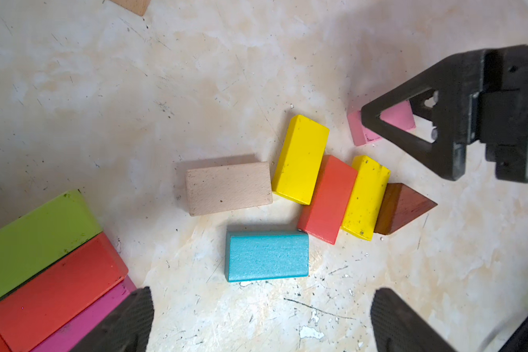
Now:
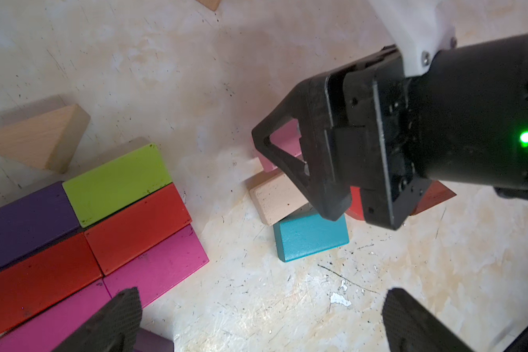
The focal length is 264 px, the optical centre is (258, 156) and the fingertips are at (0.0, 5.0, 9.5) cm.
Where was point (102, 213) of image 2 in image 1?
[9, 285]
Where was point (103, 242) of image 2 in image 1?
[12, 320]
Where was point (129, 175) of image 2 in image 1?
[41, 234]
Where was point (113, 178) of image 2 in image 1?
[19, 241]
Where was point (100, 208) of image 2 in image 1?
[6, 279]
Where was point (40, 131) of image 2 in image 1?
out of view
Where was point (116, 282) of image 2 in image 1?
out of view
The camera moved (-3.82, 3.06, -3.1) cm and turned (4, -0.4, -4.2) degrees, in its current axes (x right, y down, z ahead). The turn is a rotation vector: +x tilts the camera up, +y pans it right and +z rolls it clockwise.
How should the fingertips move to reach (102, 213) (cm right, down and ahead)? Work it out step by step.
Match in image 1: (9, 285)
Lens distortion: small
Without the rotation = (9, 285) rotated by (-4, 0.4, 4.2) degrees = (-6, 288)
Disparity in x = -6 − 102 = -108 px
Pixels from centre = -6 − 258 = -264 px
Depth = (focal length × move right − pixels from centre × move ahead) / disparity = (264 × (-3.82) − (-264) × (-3.1)) / (-108) = (-1008.48 − 818.4) / (-108) = -1826.88 / (-108) = 16.9 cm
Right of the camera ≈ -10.0 cm
Down from the camera ≈ 3.4 cm
From the fingertips = (right, down, depth) − fingertips = (-10.0, 3.4, 16.9) − (0.0, 5.0, 9.5) = (-10.0, -1.6, 7.4) cm
Between the fingers? no
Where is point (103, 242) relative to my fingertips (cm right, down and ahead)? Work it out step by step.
Match in image 1: (12, 320)
Lens distortion: small
Without the rotation = (12, 320) rotated by (-4, 0.4, 4.2) degrees = (-8, 326)
Disparity in x = -8 − 103 = -111 px
Pixels from centre = -8 − 258 = -266 px
Depth = (focal length × move right − pixels from centre × move ahead) / disparity = (264 × (-3.82) − (-266) × (-3.1)) / (-111) = (-1008.48 − 824.6) / (-111) = -1833.08 / (-111) = 16.5 cm
Right of the camera ≈ -9.7 cm
Down from the camera ≈ 5.1 cm
From the fingertips = (right, down, depth) − fingertips = (-9.7, 5.1, 16.5) − (0.0, 5.0, 9.5) = (-9.7, 0.1, 7.0) cm
Between the fingers? no
